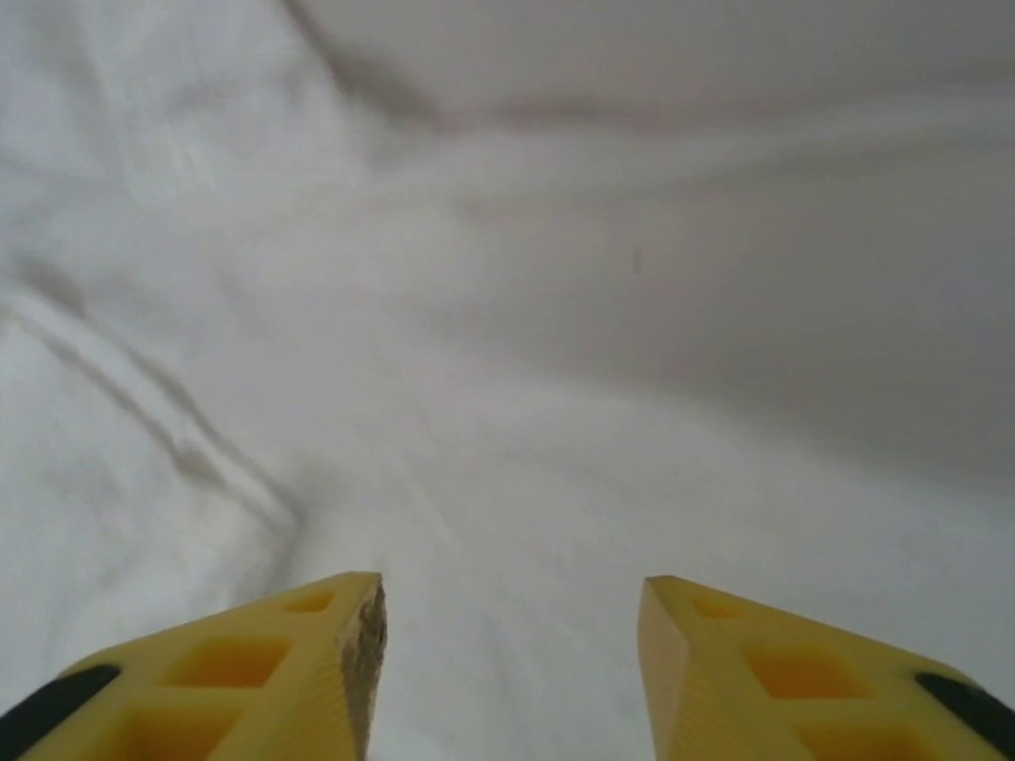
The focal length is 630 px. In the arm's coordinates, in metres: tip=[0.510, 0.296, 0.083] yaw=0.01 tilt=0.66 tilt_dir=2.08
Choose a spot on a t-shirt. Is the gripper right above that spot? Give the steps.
T-shirt: at (557, 397)
Where the gripper would land: (598, 544)
Offset right in the picture ≈ -0.010 m
Offset up in the picture ≈ 0.035 m
Picture right, in the arm's axes = (cos(yaw), sin(yaw)) = (cos(0.01), sin(0.01)) = (1.000, 0.010)
Picture up, in the arm's axes = (-sin(yaw), cos(yaw)) = (-0.010, 1.000)
Move = offset right · picture right + offset up · picture up = -0.010 · (1.000, 0.010) + 0.035 · (-0.010, 1.000) = (-0.010, 0.035) m
New position = tip + move = (0.510, 0.296) + (-0.010, 0.035) = (0.500, 0.331) m
Distance to move = √((-0.010)² + 0.035²) = 0.036 m
Lined up (within 0.02 m)? 0.036 ≥ 0.02, so no
